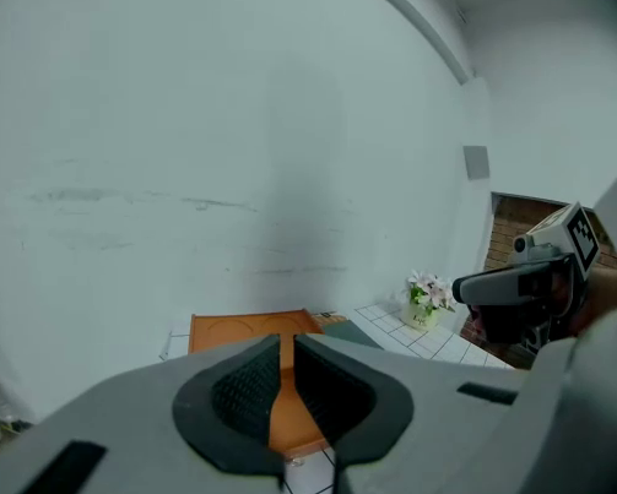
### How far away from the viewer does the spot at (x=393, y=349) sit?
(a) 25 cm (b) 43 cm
(b) 43 cm

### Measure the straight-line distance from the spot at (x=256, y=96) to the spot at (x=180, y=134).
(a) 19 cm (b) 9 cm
(a) 19 cm

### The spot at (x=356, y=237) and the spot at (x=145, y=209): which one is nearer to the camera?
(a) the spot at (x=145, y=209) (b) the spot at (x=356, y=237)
(a) the spot at (x=145, y=209)

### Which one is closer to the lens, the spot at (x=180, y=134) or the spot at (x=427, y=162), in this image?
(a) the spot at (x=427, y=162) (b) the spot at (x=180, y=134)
(b) the spot at (x=180, y=134)

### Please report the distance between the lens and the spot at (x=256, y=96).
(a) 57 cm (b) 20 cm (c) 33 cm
(c) 33 cm

